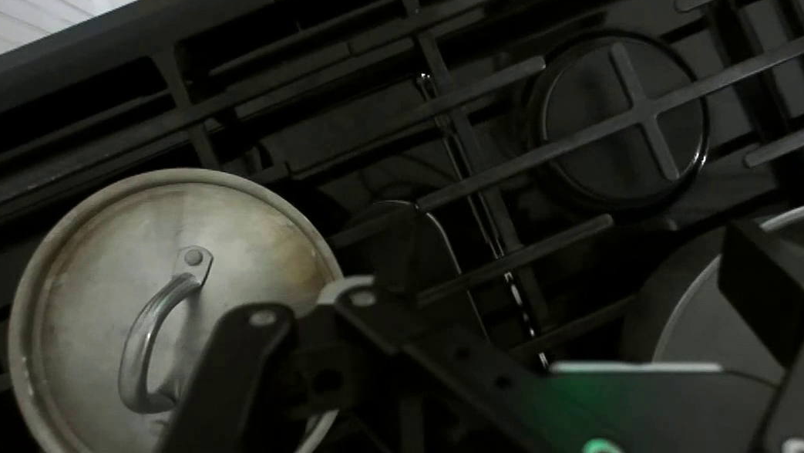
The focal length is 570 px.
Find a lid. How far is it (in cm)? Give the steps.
Position in the image: (118, 249)
Edges: (21, 410), (267, 191)
Apparent span = sqrt((267 - 21)^2 + (410 - 191)^2) = 329 px
Physical span: about 17.2 cm
Depth = focal length * physical span / apparent span = 570 * 17.2 / 329 = 29.8 cm
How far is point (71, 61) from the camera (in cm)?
30.7
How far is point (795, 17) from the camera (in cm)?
37.0
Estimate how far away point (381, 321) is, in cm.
10.8
